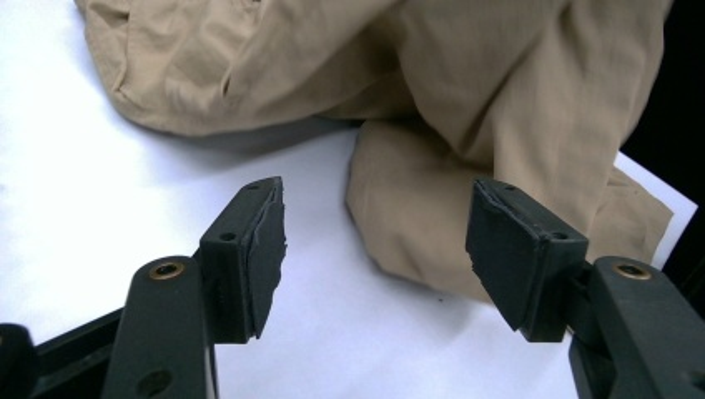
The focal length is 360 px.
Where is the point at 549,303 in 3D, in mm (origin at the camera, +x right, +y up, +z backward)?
(40, -21, -73)

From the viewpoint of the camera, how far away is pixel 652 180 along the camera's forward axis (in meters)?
0.422

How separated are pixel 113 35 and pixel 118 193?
0.144m

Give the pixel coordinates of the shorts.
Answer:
(433, 206)

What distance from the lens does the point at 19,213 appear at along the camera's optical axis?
179mm

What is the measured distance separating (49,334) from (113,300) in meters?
0.025

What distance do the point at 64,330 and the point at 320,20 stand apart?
0.566ft

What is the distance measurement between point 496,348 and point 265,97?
19.4 cm

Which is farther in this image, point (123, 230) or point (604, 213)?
point (604, 213)

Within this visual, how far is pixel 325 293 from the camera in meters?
0.203

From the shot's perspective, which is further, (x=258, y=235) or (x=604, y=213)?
(x=604, y=213)

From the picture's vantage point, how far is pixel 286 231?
0.222 metres

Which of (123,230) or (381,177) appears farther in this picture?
(381,177)

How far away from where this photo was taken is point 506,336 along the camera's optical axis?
0.222m

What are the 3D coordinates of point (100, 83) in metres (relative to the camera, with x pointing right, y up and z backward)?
(-0.180, 0.083, -0.256)

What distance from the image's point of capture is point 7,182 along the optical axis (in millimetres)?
188

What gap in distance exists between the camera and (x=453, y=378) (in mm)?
194

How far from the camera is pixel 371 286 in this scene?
21.6cm
